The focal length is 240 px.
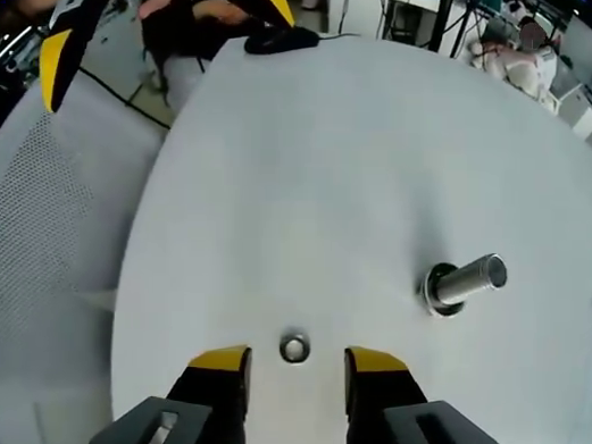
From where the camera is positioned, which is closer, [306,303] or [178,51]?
[306,303]

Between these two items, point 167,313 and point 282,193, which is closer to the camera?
point 167,313

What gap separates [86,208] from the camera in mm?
159

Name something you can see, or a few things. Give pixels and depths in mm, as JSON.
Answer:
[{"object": "bolt", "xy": [460, 284], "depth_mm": 104}, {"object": "small steel washer", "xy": [296, 348], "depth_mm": 134}]

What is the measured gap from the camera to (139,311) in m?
0.15

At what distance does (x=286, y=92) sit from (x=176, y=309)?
0.24 m

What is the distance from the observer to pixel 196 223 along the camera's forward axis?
17.5cm

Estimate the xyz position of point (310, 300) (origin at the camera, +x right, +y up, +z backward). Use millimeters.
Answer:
(10, -50, -147)

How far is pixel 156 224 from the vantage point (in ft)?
0.58

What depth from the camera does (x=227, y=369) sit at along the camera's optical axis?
77 mm

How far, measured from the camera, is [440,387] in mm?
114

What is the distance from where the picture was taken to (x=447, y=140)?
207 mm

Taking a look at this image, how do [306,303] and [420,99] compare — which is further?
[420,99]

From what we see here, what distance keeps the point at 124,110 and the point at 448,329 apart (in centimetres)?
34.0

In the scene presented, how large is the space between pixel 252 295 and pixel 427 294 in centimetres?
11.3

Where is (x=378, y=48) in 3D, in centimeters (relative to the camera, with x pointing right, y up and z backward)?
(13.5, 28.4, -29.9)

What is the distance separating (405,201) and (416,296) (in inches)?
2.91

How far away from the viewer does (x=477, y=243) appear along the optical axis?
15.9cm
